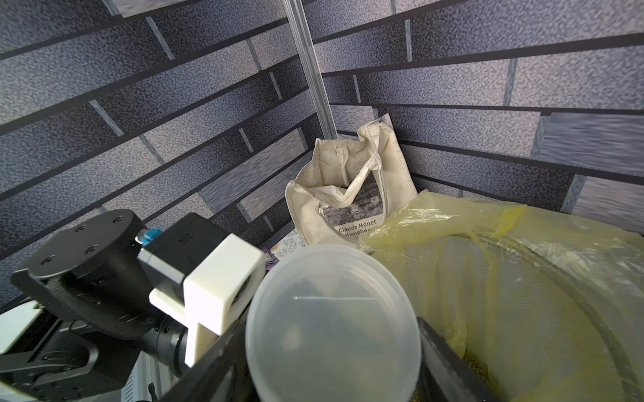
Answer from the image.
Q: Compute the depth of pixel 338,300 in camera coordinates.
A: 8.9 centimetres
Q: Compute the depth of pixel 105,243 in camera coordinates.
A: 14.1 centimetres
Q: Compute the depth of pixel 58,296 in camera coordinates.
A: 13.1 centimetres
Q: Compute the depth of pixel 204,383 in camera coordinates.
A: 6.7 centimetres
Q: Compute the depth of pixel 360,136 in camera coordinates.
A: 67.2 centimetres
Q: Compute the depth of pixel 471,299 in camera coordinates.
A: 30.1 centimetres
